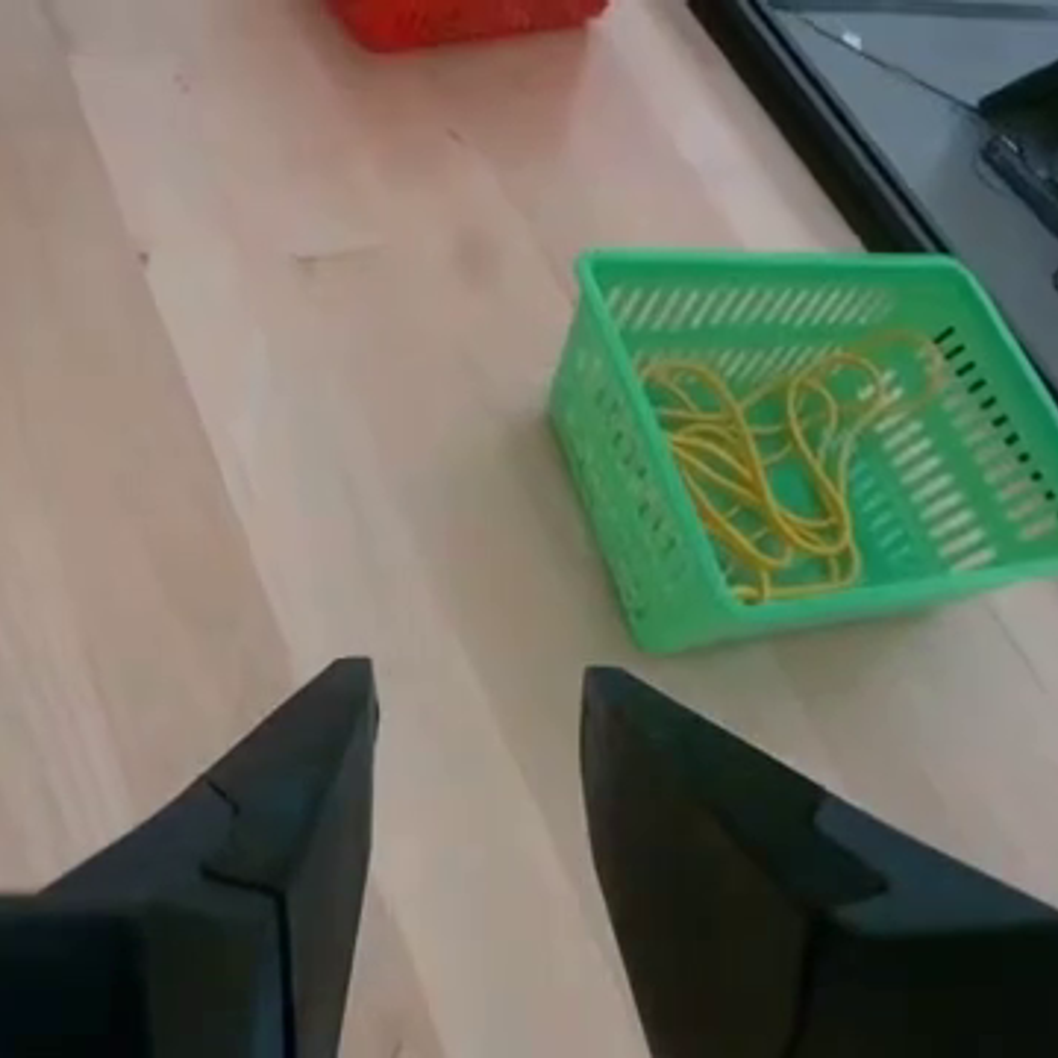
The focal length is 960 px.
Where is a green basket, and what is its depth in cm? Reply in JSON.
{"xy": [833, 442], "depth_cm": 33.4}
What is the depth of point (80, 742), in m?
0.218
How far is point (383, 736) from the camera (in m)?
0.240
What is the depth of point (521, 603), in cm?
27.1
